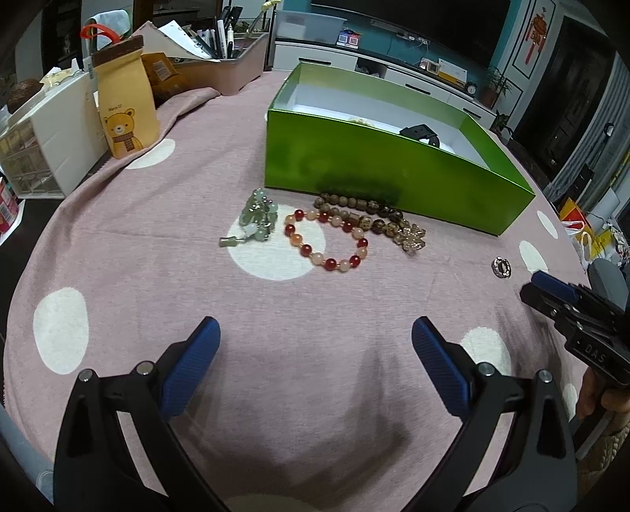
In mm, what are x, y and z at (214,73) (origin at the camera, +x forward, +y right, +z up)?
(284, -160, 280)

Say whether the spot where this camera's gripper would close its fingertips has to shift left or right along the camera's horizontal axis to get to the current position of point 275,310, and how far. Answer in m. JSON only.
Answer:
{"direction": "left", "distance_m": 0.024}

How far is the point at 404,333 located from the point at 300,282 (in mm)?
79

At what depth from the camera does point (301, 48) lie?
1265 mm

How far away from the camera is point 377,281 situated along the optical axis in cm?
16.8

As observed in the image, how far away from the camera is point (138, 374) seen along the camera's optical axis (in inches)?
2.24

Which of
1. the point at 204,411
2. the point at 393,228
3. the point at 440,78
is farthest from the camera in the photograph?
the point at 440,78

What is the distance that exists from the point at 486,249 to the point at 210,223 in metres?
0.269

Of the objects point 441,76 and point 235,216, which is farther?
point 441,76

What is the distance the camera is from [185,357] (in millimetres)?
75

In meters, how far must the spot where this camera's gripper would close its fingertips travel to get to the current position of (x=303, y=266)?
0.042

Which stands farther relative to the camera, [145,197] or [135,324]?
[145,197]

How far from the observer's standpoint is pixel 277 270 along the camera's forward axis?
16.0 centimetres

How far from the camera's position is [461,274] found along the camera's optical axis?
0.614 ft

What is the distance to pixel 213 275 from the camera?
14.8 cm

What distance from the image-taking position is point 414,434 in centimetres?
10.7

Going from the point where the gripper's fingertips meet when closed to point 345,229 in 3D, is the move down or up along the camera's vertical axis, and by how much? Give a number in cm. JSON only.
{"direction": "up", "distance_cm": 5.1}

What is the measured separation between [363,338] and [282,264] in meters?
0.072

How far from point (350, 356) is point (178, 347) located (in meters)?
0.097

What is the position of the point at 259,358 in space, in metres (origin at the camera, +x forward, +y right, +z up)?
(0.125, -0.031, -0.062)

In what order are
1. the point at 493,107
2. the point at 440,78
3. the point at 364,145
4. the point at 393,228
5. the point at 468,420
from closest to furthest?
the point at 468,420 < the point at 364,145 < the point at 393,228 < the point at 440,78 < the point at 493,107

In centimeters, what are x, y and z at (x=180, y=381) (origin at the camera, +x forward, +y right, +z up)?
(6.7, -4.8, -4.7)

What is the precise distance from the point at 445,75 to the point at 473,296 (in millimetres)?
2353

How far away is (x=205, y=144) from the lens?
230mm

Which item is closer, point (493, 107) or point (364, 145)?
point (364, 145)

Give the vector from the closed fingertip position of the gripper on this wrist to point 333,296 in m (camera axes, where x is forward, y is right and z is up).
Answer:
(0.025, 0.013, 0.004)

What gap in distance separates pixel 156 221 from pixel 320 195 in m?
0.141
